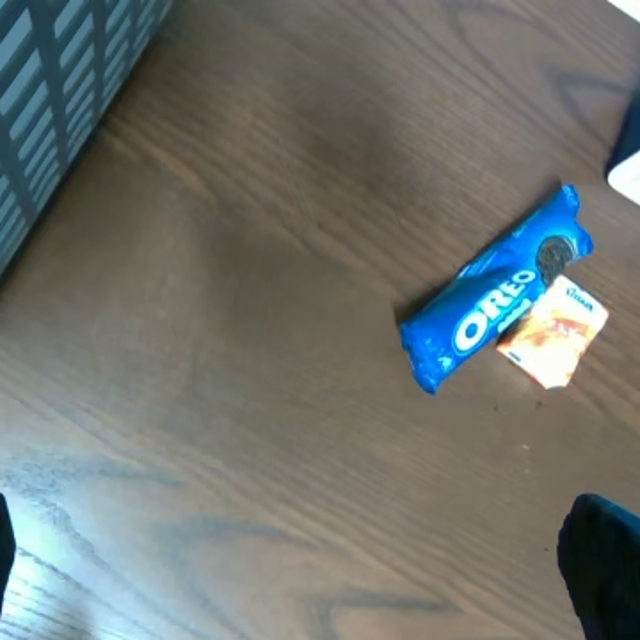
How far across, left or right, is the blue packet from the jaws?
154 mm right
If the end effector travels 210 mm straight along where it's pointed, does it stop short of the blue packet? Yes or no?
yes
